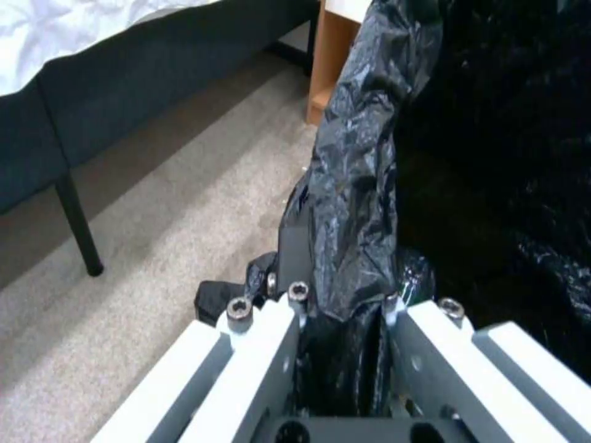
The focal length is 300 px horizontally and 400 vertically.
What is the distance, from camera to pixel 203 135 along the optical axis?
2.949ft

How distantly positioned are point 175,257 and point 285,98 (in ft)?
2.118

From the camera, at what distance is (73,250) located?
0.610 m

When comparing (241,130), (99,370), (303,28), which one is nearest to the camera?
(99,370)

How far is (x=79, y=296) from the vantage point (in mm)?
553

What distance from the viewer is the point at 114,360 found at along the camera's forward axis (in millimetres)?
496

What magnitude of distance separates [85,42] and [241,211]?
16.24 inches

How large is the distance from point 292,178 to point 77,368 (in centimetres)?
56.5

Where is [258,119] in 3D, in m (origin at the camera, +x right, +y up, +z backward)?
(-0.120, 0.249, -0.989)

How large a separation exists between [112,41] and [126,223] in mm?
319

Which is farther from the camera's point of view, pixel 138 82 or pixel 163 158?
pixel 163 158

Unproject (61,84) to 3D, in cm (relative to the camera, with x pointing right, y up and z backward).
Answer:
(-31.7, 13.7, -40.4)

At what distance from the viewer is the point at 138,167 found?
781 millimetres

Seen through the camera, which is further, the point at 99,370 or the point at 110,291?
the point at 110,291

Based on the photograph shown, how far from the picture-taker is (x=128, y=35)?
1.530 feet

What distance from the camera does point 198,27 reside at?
591 mm

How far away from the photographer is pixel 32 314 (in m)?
0.522

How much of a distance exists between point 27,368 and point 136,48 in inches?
16.59

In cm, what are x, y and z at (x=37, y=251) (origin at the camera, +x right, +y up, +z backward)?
(-51.6, -4.7, -59.6)

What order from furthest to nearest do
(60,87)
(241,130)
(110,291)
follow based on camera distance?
1. (241,130)
2. (110,291)
3. (60,87)

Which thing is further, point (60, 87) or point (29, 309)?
point (29, 309)

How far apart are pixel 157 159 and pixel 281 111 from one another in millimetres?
428

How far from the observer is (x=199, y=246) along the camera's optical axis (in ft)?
2.156
